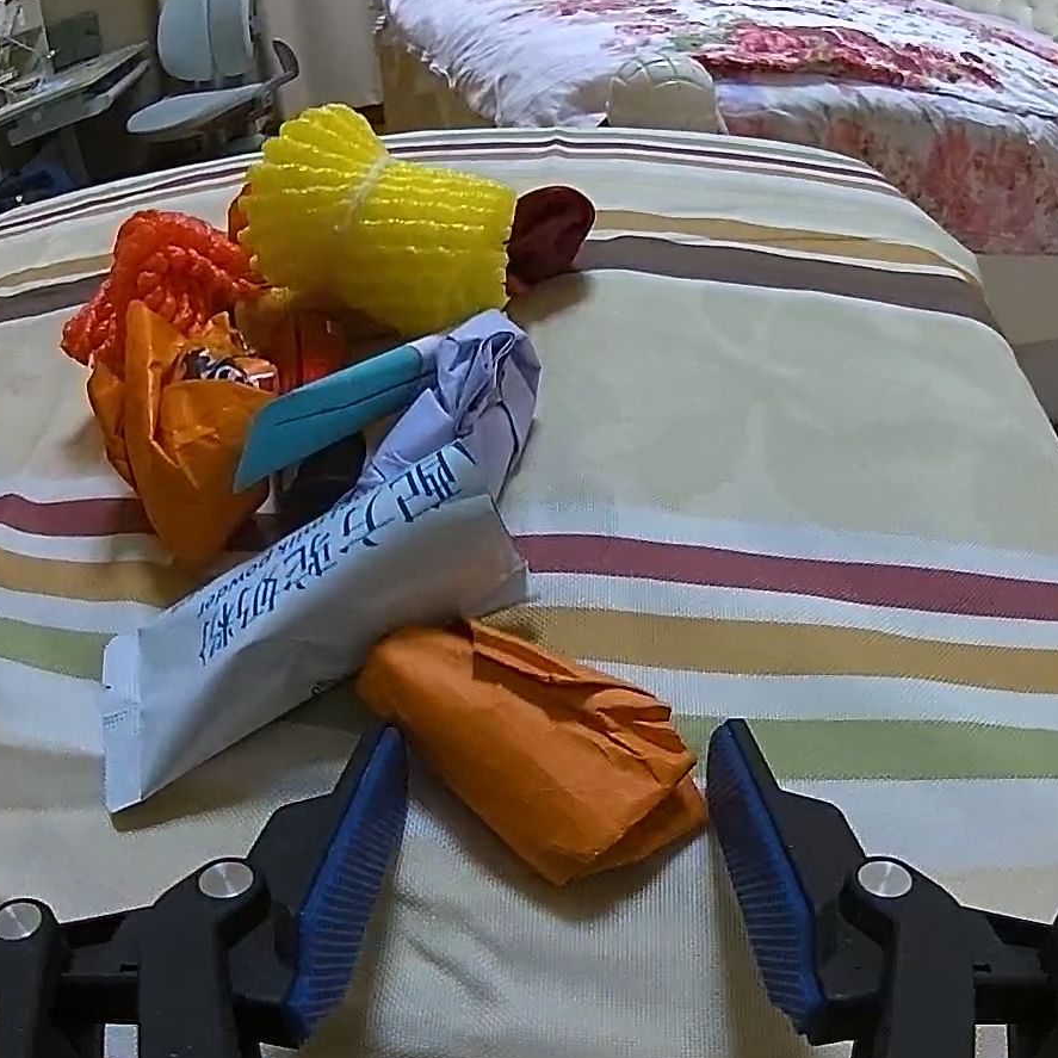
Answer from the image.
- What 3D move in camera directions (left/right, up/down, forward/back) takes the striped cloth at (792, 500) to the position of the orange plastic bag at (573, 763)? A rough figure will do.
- 53 millimeters to the left / 45 millimeters down / 59 millimeters back
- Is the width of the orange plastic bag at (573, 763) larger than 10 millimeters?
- yes
